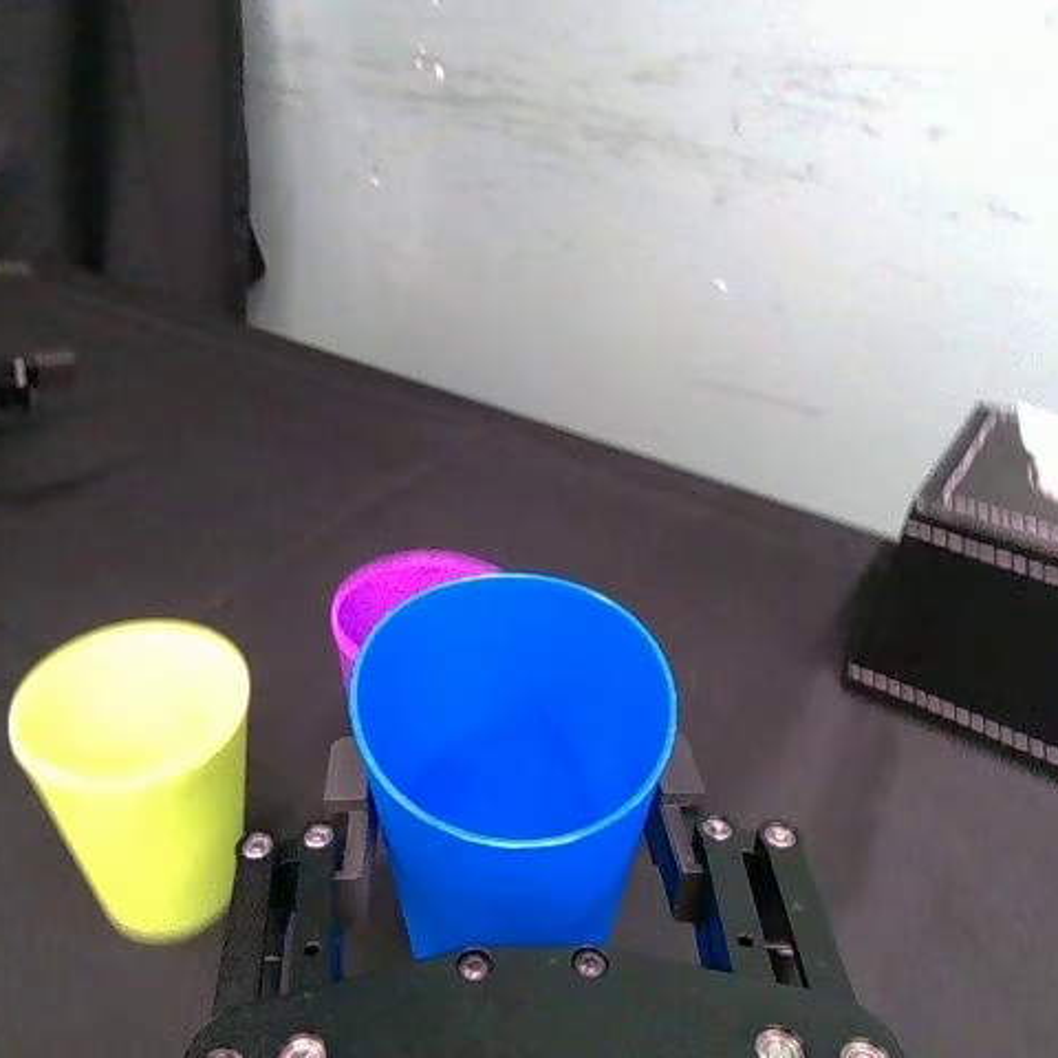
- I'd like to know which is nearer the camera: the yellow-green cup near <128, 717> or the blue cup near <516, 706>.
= blue cup
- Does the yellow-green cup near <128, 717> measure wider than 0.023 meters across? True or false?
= True.
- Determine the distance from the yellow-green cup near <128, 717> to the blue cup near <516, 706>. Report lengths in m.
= 0.137
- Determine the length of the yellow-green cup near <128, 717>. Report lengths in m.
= 0.098
